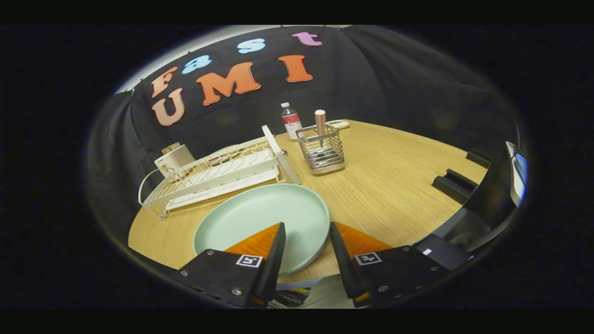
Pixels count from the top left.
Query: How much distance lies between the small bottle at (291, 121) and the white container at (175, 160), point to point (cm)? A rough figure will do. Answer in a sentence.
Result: In the real scene, the small bottle at (291, 121) and the white container at (175, 160) are separated by 55 centimetres, point to point.
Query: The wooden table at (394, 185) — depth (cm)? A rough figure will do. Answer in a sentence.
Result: Seen from the camera, the wooden table at (394, 185) lies at a depth of 20 centimetres.
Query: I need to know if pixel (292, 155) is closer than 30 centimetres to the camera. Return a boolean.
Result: false
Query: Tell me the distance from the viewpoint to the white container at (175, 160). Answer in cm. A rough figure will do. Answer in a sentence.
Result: Along the camera's viewing axis, the white container at (175, 160) is 51 centimetres out.
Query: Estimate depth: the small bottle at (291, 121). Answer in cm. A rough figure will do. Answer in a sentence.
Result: The small bottle at (291, 121) has a depth from the camera of 53 centimetres.
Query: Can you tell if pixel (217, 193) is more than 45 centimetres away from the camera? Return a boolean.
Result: false
